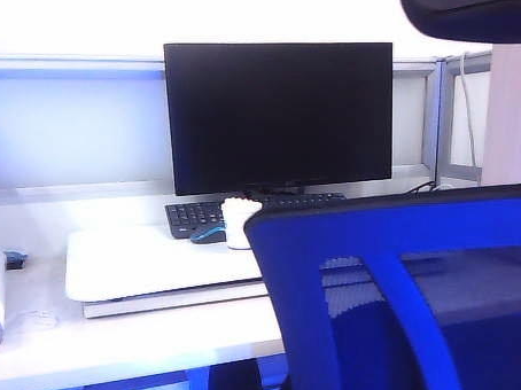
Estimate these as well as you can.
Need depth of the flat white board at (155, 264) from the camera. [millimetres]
About 959 millimetres
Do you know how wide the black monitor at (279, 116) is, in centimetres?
About 30.9 centimetres
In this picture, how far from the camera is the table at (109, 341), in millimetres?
About 761 millimetres
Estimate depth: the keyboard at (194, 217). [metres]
About 1.211 metres
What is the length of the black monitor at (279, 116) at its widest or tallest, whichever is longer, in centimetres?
About 52.1 centimetres
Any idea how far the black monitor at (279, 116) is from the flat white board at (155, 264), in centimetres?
About 44.1 centimetres
